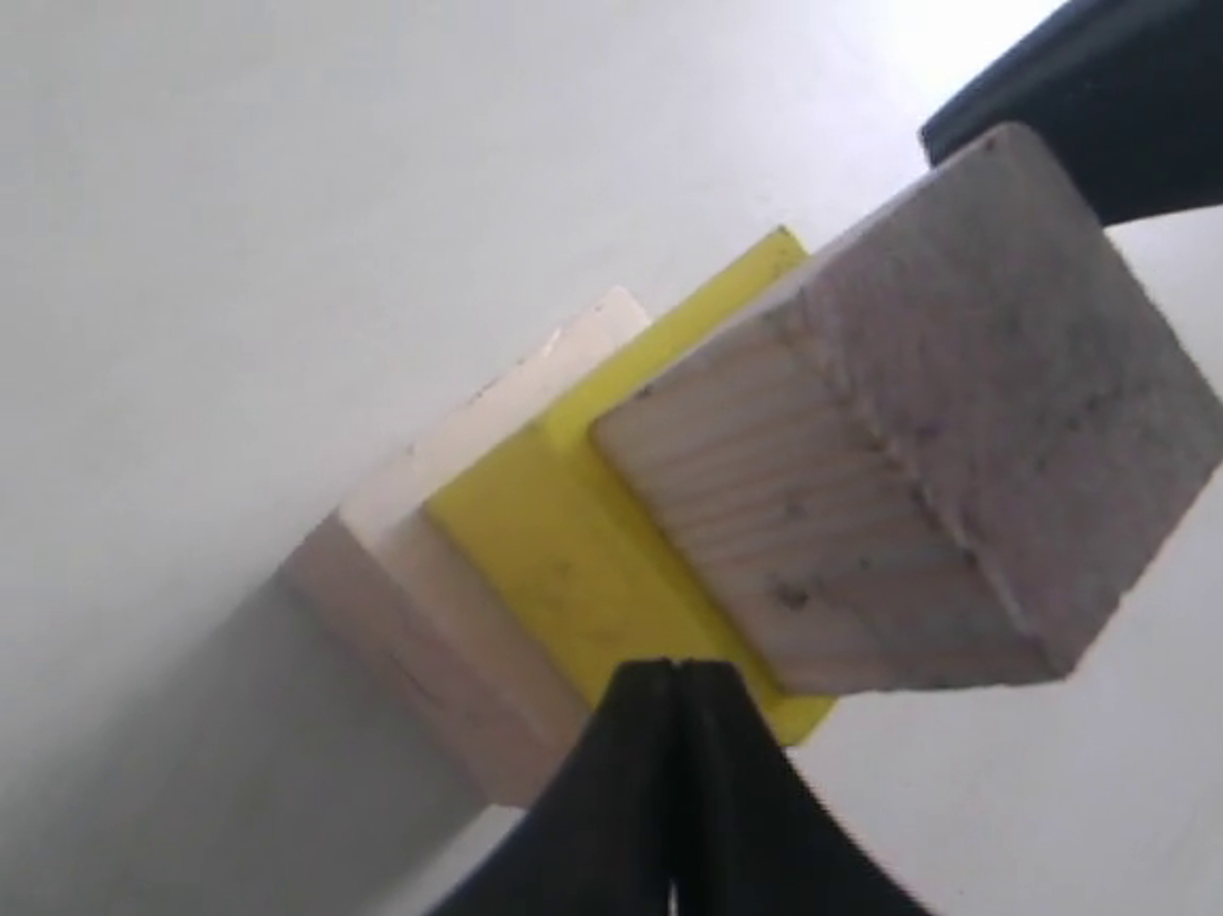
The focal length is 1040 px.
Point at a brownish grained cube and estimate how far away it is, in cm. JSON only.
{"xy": [920, 467], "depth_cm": 10.6}
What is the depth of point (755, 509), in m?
0.126
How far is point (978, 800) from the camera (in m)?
0.330
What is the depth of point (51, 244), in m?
0.245
